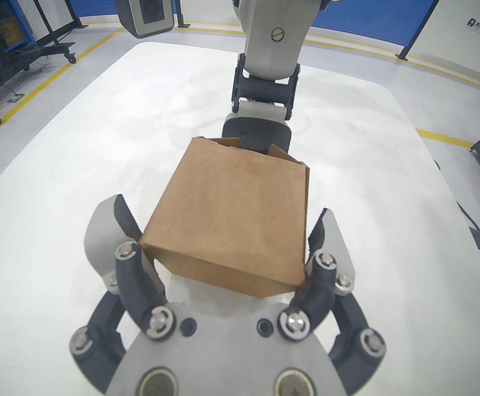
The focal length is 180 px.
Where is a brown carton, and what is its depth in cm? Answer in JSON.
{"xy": [227, 222], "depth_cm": 9.0}
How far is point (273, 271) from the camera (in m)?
0.08
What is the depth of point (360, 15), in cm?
185.5
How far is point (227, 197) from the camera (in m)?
0.10
